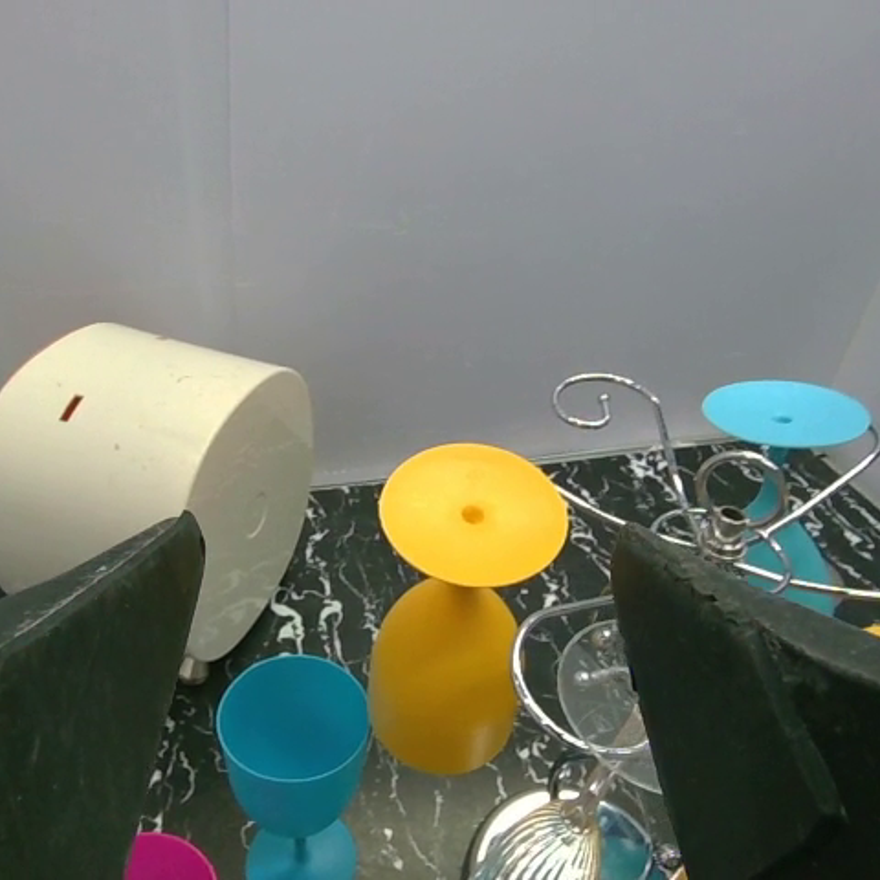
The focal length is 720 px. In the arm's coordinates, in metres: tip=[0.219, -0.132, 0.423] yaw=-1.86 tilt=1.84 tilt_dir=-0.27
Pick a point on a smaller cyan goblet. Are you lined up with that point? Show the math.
Smaller cyan goblet: at (292, 715)
Going straight down, the gripper lands: below the image
Offset right in the image ≈ -0.054 m
Offset up in the image ≈ 0.156 m
Image right, in the arm's axes = (cos(yaw), sin(yaw)) = (cos(-1.86), sin(-1.86)) = (-0.285, -0.958)
Image up, in the arm's axes = (-sin(yaw), cos(yaw)) = (0.958, -0.285)
Move = offset right × image right + offset up × image up = -0.054 × (-0.285, -0.958) + 0.156 × (0.958, -0.285) = (0.165, 0.007) m
Target = tip + move = (0.219, -0.132) + (0.165, 0.007) = (0.384, -0.125) m
Distance to move = √(0.165² + 0.007²) = 0.165 m
Lined up (within 0.02 m)? 0.165 ≥ 0.02, so no
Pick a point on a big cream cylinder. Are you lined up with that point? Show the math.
Big cream cylinder: at (125, 429)
Going straight down, the gripper lands: below the image
Offset right in the image ≈ -0.182 m
Offset up in the image ≈ 0.289 m
Image right, in the arm's axes = (cos(yaw), sin(yaw)) = (cos(-1.86), sin(-1.86)) = (-0.285, -0.958)
Image up, in the arm's axes = (-sin(yaw), cos(yaw)) = (0.958, -0.285)
Move = offset right × image right + offset up × image up = -0.182 × (-0.285, -0.958) + 0.289 × (0.958, -0.285) = (0.329, 0.092) m
Target = tip + move = (0.219, -0.132) + (0.329, 0.092) = (0.548, -0.040) m
Distance to move = √(0.329² + 0.092²) = 0.342 m
Lined up (within 0.02 m)? 0.342 ≥ 0.02, so no
